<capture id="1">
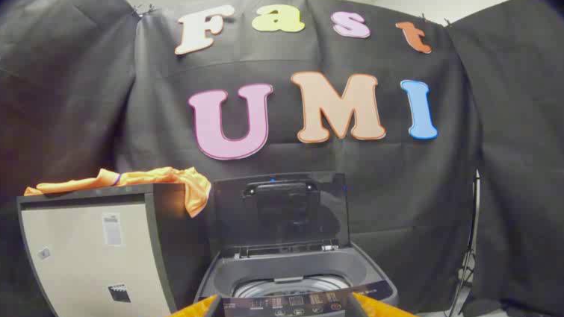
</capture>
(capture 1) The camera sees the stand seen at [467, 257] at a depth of 31.3 inches.
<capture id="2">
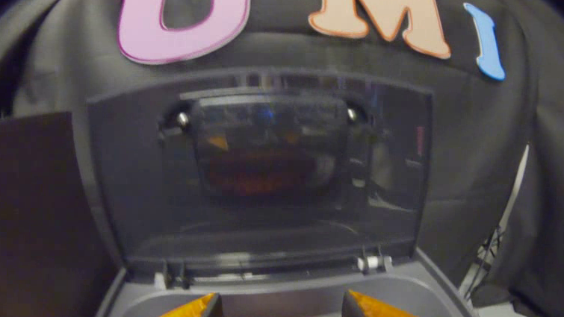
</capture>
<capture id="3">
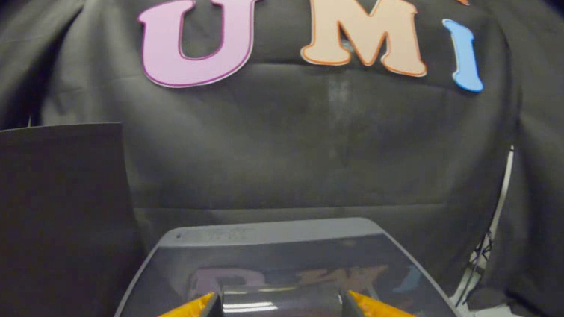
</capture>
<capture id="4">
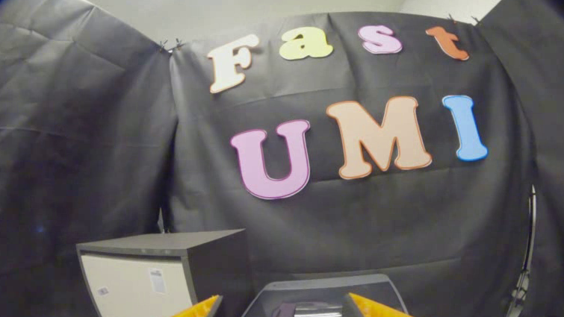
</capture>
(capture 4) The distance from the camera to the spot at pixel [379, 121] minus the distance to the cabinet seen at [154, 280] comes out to 20.2 inches.
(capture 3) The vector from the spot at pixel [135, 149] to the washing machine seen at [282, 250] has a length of 15.6 inches.
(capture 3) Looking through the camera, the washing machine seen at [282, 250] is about 12.5 inches away.
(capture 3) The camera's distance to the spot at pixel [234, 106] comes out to 19.1 inches.
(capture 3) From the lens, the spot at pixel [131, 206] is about 11.8 inches away.
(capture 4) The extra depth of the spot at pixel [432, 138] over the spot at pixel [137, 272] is 17.7 inches.
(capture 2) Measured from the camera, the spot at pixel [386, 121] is 9.3 inches away.
